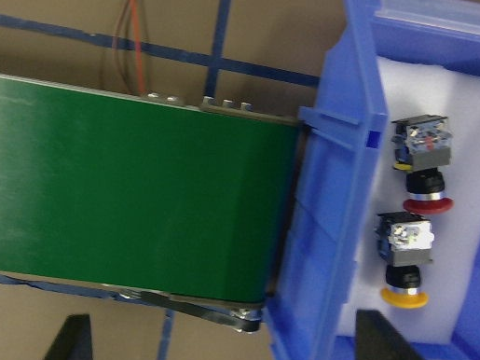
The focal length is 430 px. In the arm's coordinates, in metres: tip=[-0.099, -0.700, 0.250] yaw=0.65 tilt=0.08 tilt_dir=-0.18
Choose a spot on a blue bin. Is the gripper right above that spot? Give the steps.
Blue bin: pixel (401, 24)
Spot straight below the gripper: (193, 203)
Offset right in the image ~ 0.155 m
Offset up in the image ~ 0.130 m
Image right, in the arm's axes = (cos(yaw), sin(yaw)) = (cos(0.65), sin(0.65)) = (0.796, 0.605)
Image up, in the arm's axes = (-sin(yaw), cos(yaw)) = (-0.605, 0.796)
Move = offset right * image right + offset up * image up = 0.155 * (0.796, 0.605) + 0.130 * (-0.605, 0.796) = (0.045, 0.197) m
New position = tip + move = (-0.099, -0.700) + (0.045, 0.197) = (-0.054, -0.503) m
Distance to move = sqrt(0.045**2 + 0.197**2) = 0.202 m
Lined up (within 0.02 m)? 0.202 >= 0.02, so no
